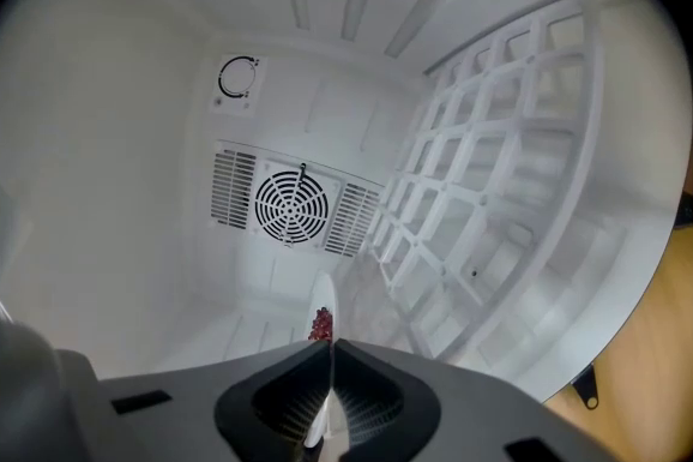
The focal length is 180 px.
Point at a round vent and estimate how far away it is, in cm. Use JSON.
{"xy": [291, 202], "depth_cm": 18.2}
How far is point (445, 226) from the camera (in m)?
0.197
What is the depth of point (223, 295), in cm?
24.1
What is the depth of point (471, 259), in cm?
21.7
